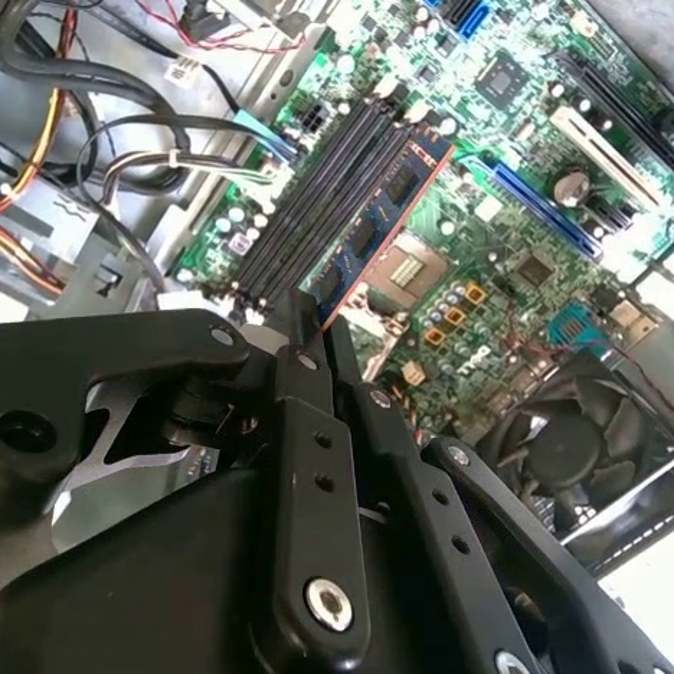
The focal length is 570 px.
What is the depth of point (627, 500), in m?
0.27
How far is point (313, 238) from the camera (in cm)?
33.6
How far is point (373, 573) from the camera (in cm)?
7.9
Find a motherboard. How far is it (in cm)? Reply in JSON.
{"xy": [483, 172], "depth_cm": 32.3}
